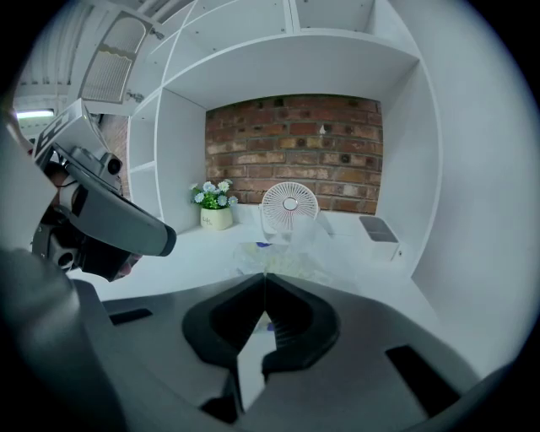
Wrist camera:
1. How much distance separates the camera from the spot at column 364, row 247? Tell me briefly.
30.0 cm or so.
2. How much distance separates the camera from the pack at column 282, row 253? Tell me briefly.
14.2 cm or so.
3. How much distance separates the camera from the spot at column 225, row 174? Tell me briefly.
59.1 cm or so.
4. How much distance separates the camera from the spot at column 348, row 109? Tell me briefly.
36.5 cm or so.
